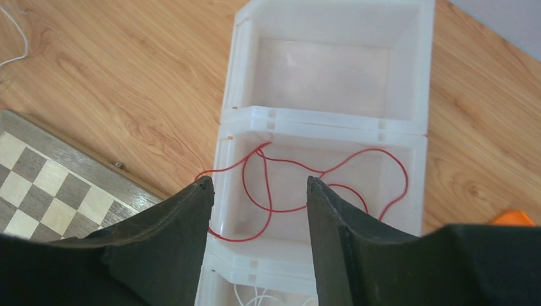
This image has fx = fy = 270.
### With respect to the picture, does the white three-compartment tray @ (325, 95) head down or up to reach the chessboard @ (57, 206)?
down

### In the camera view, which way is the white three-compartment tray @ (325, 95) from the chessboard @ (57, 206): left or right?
right

